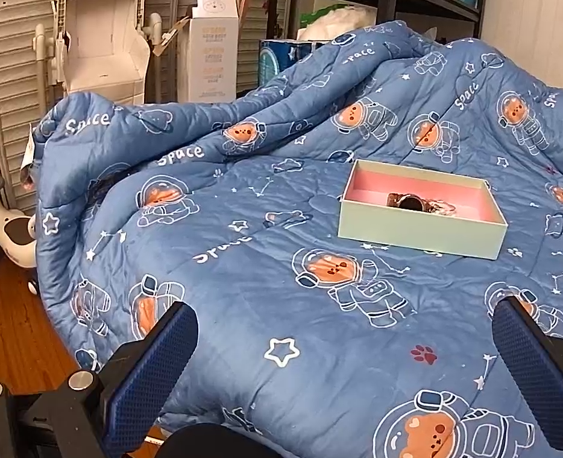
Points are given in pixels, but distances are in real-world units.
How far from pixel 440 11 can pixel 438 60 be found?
84.0 cm

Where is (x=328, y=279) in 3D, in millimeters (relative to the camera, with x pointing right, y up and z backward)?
(45, -50, -356)

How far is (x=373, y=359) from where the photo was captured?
0.870 ft

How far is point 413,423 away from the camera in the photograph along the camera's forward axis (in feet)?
0.70

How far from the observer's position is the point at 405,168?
0.52 m

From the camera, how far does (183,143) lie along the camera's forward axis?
0.56 metres

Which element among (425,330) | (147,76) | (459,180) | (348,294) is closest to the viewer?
(425,330)

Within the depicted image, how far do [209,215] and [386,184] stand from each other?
268 mm

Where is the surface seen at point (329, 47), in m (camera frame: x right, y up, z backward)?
(0.094, 0.393, -0.730)

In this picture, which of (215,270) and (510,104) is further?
(510,104)

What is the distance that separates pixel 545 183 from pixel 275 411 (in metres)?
0.63

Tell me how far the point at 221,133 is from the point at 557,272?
543mm

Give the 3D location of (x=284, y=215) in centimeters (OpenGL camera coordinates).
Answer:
(0.3, 1.8, -47.1)

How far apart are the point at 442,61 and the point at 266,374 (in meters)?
0.63

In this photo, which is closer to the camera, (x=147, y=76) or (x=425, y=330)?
(x=425, y=330)

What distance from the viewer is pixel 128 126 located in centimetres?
47.4

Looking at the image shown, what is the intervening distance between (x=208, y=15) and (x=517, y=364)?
854 millimetres

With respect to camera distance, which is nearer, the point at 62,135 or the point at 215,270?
the point at 215,270

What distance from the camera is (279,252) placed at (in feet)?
1.29

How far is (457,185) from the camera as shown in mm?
506

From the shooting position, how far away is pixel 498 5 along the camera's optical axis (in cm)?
118.3

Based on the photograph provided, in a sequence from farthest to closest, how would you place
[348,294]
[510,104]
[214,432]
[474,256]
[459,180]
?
[510,104] > [459,180] > [474,256] > [348,294] > [214,432]

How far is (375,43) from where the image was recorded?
2.286 feet
